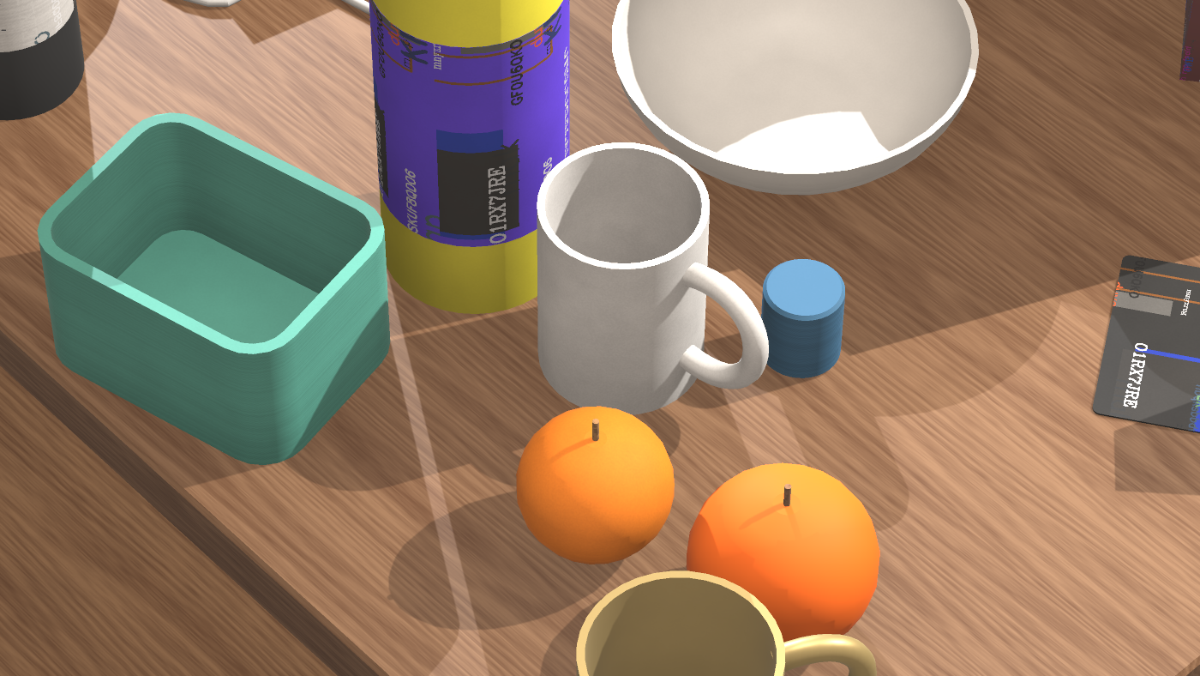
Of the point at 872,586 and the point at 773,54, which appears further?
the point at 773,54

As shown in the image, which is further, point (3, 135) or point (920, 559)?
point (3, 135)

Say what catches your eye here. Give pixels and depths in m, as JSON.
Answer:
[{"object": "bin", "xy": [223, 272], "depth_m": 1.571}, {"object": "mug", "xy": [634, 308], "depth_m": 1.479}]

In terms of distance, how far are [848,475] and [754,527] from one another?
4.20 inches

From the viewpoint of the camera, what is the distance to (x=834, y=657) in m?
1.372

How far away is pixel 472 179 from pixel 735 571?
19.8 cm

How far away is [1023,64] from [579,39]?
0.189 meters

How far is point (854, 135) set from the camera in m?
1.621

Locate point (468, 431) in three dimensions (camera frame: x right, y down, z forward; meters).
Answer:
(-0.051, 0.037, 1.521)

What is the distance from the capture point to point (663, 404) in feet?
5.015

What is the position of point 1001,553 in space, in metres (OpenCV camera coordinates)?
(0.153, 0.082, 1.483)

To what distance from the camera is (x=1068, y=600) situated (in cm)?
146.9

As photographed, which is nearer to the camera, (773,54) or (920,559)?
(920,559)

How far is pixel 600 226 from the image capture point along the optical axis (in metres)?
1.535

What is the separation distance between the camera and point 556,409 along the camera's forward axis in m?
1.529

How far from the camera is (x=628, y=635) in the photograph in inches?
54.91

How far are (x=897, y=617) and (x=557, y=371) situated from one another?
0.169m

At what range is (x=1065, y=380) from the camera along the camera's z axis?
60.63 inches
